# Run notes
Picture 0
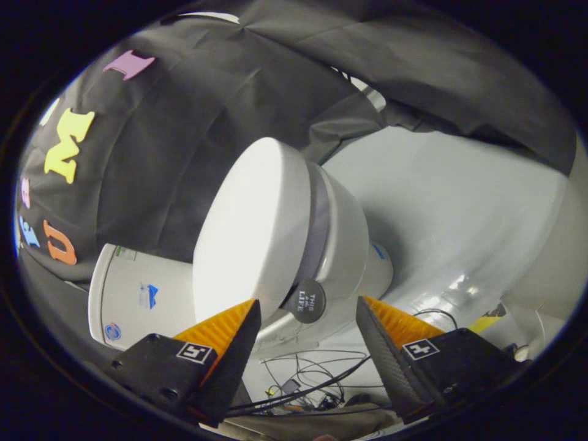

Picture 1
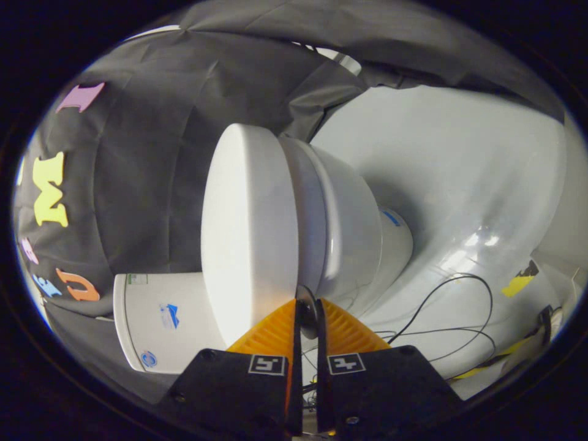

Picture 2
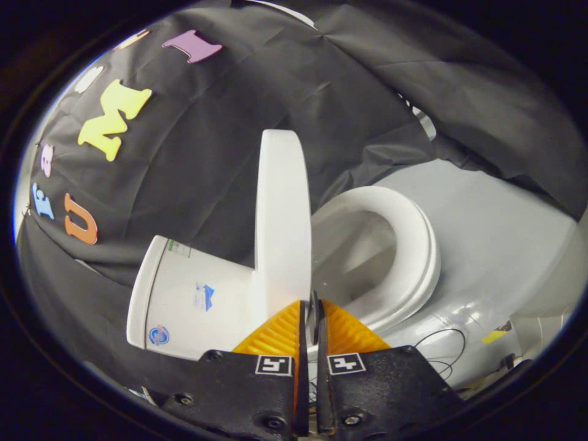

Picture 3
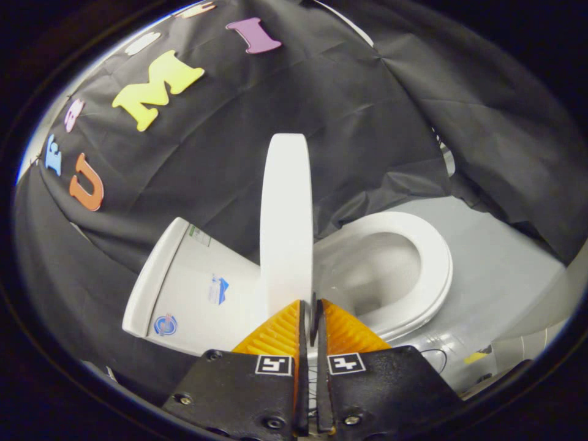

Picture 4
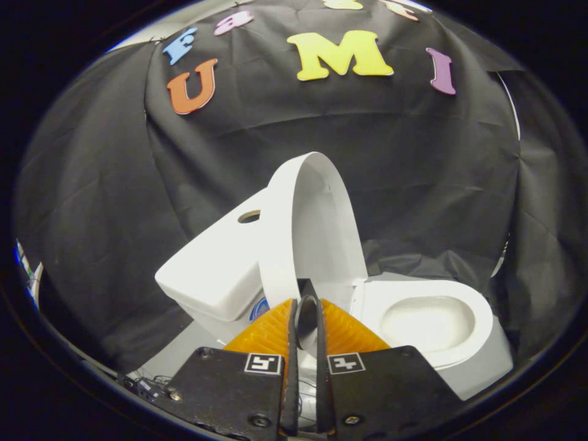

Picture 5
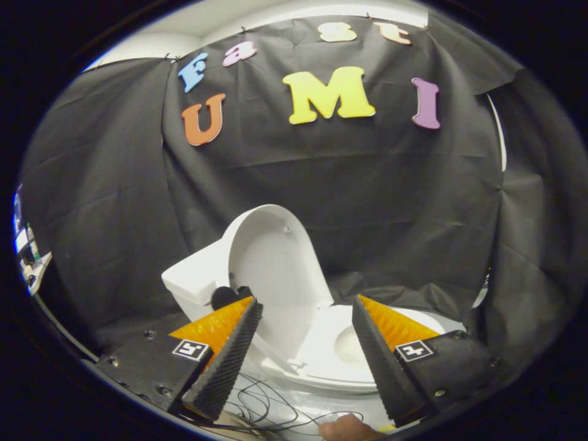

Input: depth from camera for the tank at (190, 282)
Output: 288 mm
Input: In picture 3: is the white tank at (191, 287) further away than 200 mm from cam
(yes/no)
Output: Yes
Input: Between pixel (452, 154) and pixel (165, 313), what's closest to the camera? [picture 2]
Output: Pixel (165, 313)
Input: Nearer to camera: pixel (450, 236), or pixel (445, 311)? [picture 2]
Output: Pixel (445, 311)
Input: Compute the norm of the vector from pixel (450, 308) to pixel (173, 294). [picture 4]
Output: 671 mm
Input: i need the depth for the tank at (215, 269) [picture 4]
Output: 209 mm
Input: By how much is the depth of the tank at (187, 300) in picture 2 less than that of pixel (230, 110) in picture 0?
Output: 378 mm
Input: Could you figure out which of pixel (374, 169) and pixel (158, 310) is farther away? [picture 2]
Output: Pixel (374, 169)
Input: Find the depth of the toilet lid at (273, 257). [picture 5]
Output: 476 mm
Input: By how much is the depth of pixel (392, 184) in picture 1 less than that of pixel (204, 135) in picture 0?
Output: 260 mm
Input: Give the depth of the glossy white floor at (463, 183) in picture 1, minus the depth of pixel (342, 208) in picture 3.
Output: -804 mm
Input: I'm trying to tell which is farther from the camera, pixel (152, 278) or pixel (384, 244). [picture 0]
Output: Pixel (384, 244)
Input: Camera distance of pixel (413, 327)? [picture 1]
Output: 391 mm
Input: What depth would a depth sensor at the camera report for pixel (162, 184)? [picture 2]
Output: 776 mm
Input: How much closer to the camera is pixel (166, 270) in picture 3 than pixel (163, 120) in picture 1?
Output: 262 mm
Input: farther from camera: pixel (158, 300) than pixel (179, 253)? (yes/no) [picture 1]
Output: No
